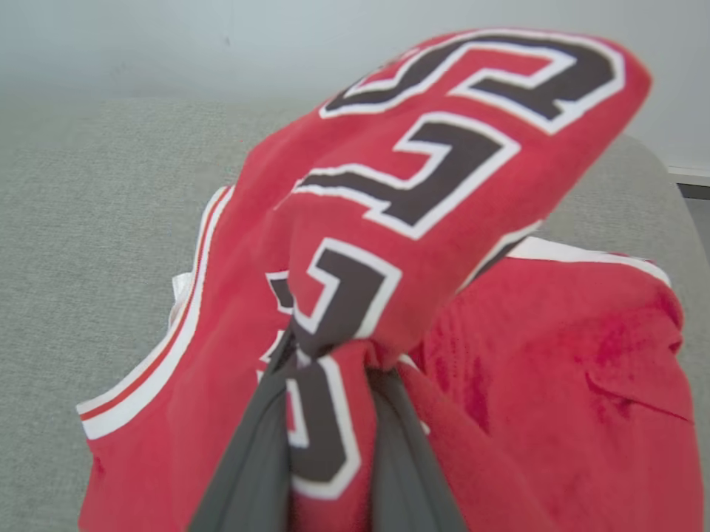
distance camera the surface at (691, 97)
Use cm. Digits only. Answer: 52.2
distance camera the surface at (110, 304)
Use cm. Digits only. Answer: 21.7
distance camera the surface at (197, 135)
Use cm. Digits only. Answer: 29.2
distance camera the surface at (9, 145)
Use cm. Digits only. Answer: 29.0
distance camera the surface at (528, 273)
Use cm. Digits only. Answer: 20.8
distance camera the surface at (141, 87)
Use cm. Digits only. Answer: 58.4
